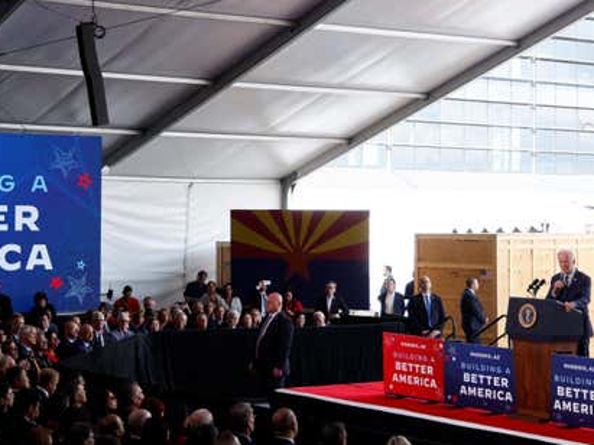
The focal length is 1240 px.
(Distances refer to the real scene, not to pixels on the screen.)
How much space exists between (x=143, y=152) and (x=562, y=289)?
1236 centimetres

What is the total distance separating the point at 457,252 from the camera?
22.1m

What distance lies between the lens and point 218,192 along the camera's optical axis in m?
24.9

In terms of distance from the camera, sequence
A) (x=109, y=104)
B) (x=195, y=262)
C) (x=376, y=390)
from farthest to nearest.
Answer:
(x=195, y=262), (x=109, y=104), (x=376, y=390)

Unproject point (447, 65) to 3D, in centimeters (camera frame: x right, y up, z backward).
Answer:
(258, 269, -2138)

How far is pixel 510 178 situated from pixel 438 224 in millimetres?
2671

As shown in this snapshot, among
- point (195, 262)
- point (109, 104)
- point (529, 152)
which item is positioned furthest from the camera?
point (529, 152)

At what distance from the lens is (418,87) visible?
72.8ft

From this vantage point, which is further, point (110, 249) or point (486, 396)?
point (110, 249)

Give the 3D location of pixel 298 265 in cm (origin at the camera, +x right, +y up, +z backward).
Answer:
(2, -75, -2177)

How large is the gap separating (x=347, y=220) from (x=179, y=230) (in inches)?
168

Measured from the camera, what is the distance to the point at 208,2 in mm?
17452

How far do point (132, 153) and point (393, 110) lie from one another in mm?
4901

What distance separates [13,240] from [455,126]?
17.9m

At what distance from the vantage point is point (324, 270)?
21740 millimetres

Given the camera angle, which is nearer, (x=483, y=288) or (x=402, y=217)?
(x=483, y=288)

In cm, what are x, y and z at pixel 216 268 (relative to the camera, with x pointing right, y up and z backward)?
(-164, -92, -2507)

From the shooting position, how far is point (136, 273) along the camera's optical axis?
24038 mm

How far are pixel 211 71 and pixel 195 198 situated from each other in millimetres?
5033

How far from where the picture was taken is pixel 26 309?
1731 cm

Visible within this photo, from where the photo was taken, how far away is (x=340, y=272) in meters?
21.7

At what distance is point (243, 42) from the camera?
19167 mm
